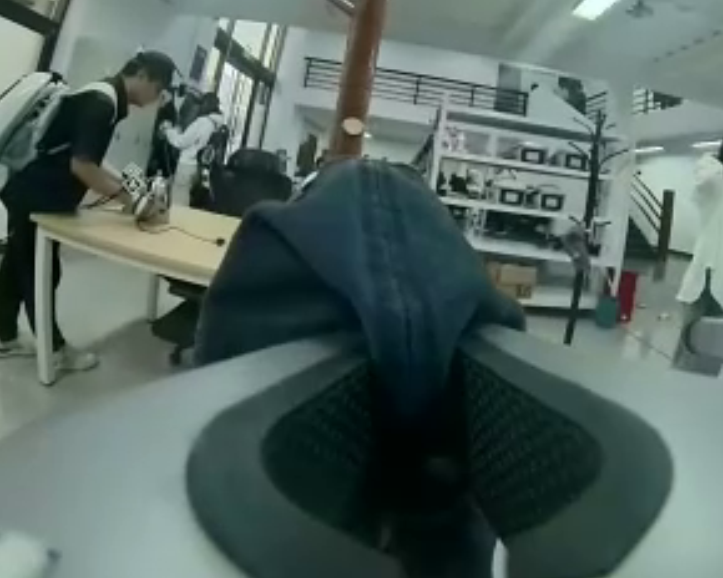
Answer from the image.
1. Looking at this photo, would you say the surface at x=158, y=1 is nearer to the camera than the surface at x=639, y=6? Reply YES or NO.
NO
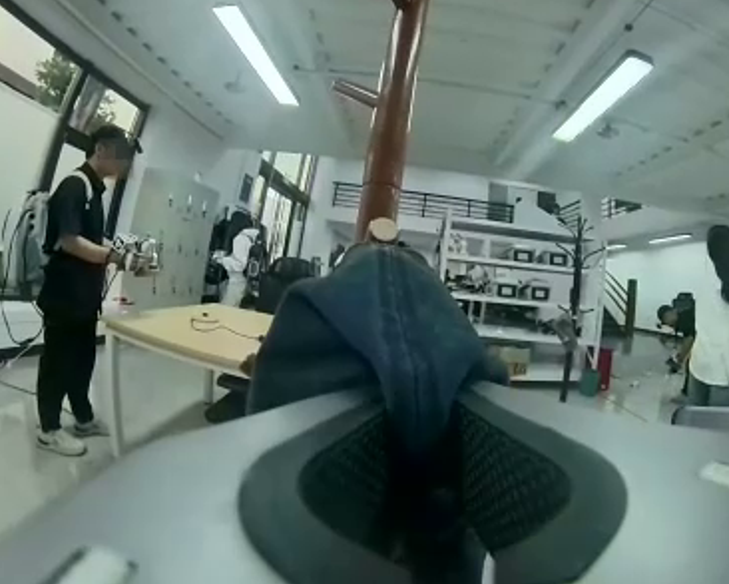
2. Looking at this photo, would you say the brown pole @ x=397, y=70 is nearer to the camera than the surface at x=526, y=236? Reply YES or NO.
YES
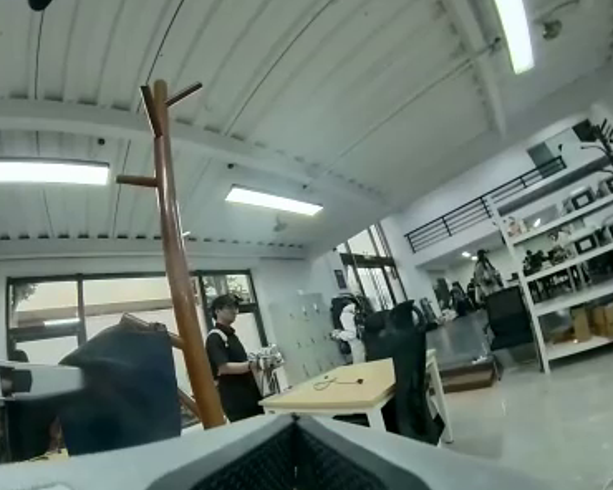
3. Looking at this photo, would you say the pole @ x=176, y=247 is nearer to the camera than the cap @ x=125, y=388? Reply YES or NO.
NO
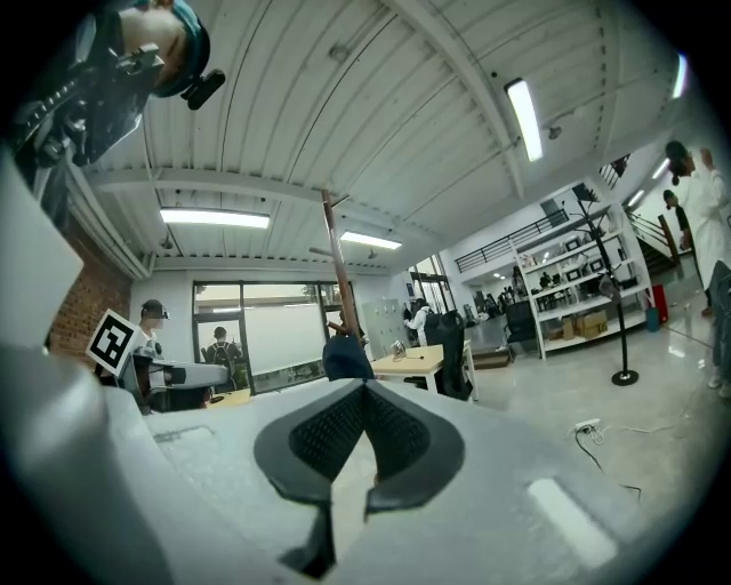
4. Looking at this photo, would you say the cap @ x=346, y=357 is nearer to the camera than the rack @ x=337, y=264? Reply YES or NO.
YES
